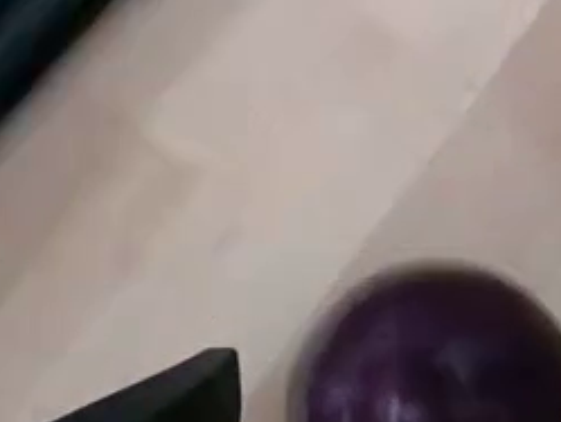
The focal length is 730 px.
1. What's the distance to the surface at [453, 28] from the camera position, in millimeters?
214 mm
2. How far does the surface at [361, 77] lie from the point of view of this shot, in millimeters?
214 mm
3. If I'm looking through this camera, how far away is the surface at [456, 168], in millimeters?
204 mm
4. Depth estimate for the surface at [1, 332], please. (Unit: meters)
0.209 m
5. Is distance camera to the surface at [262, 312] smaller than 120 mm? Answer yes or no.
no
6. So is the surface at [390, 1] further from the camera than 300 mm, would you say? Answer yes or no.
no
